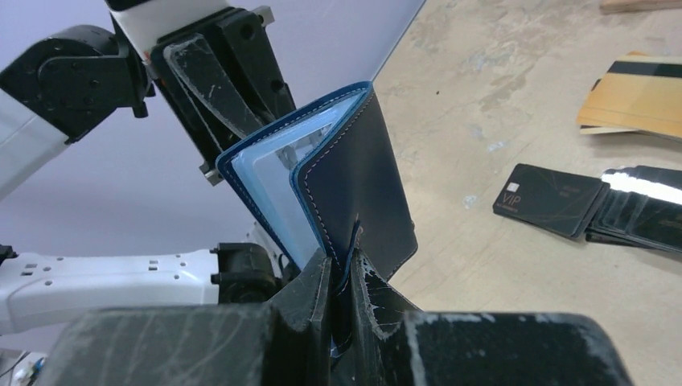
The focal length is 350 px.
nearest to cam (the surface at <271, 141>|the surface at <48, 203>): the surface at <271, 141>
depth of the surface at <562, 204>: 303 mm
the surface at <463, 259> depth: 360 mm
3D distance between the surface at <270, 16> and the surface at <112, 366>: 221 mm
real distance the surface at <320, 310> to the surface at <271, 141>: 71 mm
the surface at <270, 16> depth estimate: 211 mm
distance camera to the surface at <112, 366>: 30 mm
